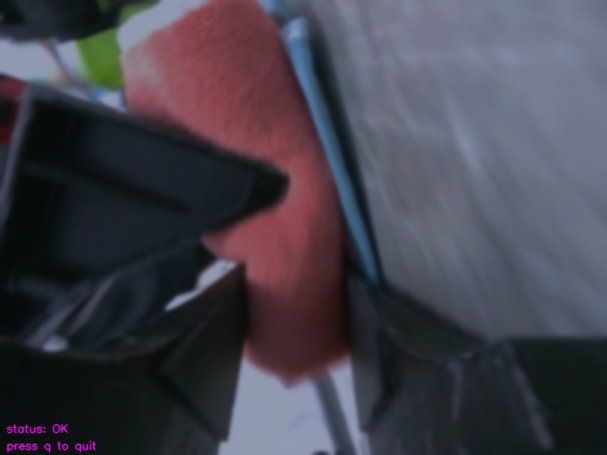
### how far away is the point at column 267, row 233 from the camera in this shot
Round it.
12 centimeters

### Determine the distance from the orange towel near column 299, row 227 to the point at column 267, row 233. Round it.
1 centimeter

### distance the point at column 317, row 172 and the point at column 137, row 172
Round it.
6 centimeters

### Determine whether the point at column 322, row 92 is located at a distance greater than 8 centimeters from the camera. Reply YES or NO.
YES

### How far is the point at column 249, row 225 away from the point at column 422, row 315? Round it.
6 centimeters

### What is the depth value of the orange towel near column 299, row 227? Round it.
12 centimeters

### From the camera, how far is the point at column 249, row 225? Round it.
13 centimeters

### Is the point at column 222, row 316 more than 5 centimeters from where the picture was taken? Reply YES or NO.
YES

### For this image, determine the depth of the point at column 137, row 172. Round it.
12 centimeters

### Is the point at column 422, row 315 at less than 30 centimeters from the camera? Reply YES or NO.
YES

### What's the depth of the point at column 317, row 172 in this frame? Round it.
12 centimeters

